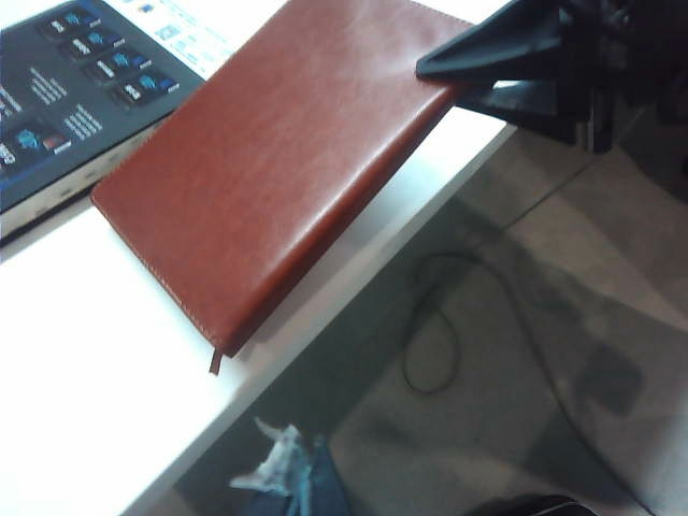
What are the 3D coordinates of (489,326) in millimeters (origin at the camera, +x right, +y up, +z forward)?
(307, -150, 1097)

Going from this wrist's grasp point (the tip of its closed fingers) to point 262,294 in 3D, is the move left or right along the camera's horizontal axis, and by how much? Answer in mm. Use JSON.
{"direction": "left", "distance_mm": 36}

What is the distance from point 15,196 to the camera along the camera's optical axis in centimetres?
30.1

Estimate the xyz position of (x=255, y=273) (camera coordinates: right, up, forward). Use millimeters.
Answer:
(-50, -7, 247)

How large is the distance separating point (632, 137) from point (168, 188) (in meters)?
1.48

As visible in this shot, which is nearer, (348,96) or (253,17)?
(348,96)

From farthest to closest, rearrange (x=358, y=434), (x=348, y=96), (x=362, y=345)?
(x=362, y=345) > (x=358, y=434) > (x=348, y=96)

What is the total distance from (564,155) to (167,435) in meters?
1.36

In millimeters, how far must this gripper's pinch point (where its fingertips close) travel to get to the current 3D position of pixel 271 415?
945

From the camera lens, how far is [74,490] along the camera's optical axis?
0.777 feet

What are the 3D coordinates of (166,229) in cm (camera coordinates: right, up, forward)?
(-10.4, 1.7, 27.1)

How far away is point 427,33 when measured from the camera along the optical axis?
27.9cm

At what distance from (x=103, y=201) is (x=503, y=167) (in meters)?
1.21

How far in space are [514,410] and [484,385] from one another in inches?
2.93

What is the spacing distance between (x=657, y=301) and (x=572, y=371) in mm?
290

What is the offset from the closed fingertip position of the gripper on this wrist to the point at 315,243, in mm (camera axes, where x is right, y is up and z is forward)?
(-10, 46, 156)

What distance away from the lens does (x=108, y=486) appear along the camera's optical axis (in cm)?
23.8

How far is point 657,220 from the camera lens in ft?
4.12

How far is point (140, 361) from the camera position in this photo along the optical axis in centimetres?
27.1

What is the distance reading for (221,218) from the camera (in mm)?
266

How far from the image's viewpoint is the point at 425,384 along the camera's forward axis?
1027mm

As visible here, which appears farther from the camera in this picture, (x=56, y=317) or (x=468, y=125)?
(x=468, y=125)

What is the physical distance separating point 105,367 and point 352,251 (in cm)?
15.5

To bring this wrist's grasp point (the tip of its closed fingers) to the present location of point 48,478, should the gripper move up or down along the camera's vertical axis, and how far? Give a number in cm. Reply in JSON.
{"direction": "down", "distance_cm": 7.0}

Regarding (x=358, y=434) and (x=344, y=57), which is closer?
(x=344, y=57)

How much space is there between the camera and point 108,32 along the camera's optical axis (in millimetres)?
383

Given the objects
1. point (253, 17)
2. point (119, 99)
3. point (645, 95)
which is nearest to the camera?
point (645, 95)
